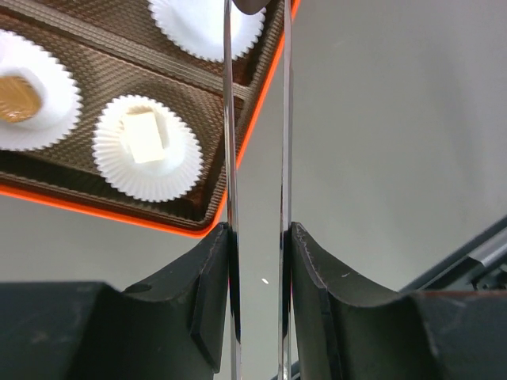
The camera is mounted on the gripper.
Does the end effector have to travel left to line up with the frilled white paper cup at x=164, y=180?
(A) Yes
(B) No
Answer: A
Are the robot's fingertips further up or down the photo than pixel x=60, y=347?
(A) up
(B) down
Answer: A
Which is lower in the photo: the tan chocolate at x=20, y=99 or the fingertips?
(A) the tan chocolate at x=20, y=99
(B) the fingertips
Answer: B
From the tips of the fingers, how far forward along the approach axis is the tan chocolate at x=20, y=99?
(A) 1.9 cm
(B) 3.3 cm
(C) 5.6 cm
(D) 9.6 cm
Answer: D
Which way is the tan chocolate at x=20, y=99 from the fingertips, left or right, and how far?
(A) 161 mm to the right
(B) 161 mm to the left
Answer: B
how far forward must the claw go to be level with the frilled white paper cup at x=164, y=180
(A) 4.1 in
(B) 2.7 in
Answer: B
